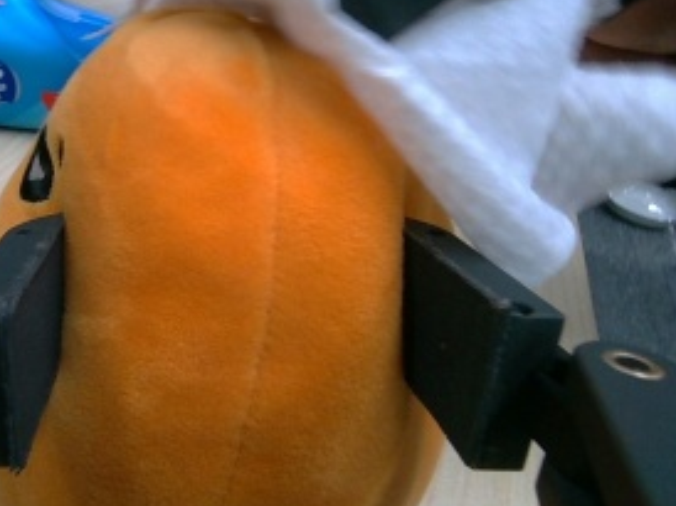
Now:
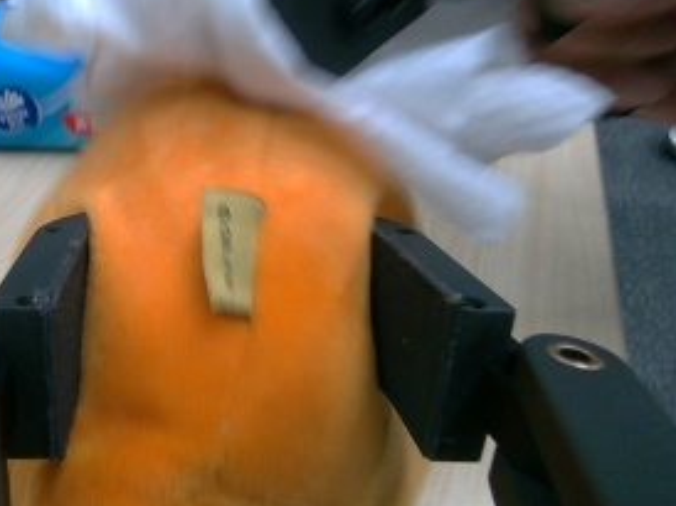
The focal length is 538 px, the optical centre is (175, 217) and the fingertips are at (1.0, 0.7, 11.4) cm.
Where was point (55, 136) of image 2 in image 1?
[32, 115]
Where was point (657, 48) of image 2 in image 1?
out of view
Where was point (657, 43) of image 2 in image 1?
out of view
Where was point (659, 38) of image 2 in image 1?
out of view
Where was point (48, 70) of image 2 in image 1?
[31, 44]
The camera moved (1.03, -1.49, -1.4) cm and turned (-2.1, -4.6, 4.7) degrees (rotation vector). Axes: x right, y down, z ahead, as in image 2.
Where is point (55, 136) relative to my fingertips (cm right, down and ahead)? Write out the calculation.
Match in image 1: (32, 115)
Lens distortion: small
Corrected for the turn = (32, 115) rotated by (2.1, 4.6, -4.7) degrees = (68, 107)
Disparity in y = 107 − 136 = -29 px
Pixels from centre = 107 − 217 = -110 px
Depth = (focal length × move down − pixels from centre × move ahead) / disparity = (538 × (-1.49) − (-110) × (-1.4)) / (-29) = (-801.62 − 154) / (-29) = -955.62 / (-29) = 33.0 cm
Right of the camera = (x − centre x) × depth / focal length = (55 − 175) × 33.0 / 538 = -7.4 cm
Down from the camera = (y − centre y) × depth / focal length = (136 − 217) × 33.0 / 538 = -5.0 cm
Offset = (right, down, depth) − fingertips = (-7.4, -5.0, 33.0) − (1.0, 0.7, 11.4) = (-8.4, -5.7, 21.6) cm
Between the fingers? no
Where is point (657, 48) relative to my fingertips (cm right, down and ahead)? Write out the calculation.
Match in image 1: out of view, so can't triangulate
Estimated depth ≈ 13.8 cm
Right of the camera ≈ 12.5 cm
Down from the camera ≈ -4.4 cm
Offset = (right, down, depth) − fingertips = (12.5, -4.4, 13.8) − (1.0, 0.7, 11.4) = (11.5, -5.1, 2.4) cm
Between the fingers? no
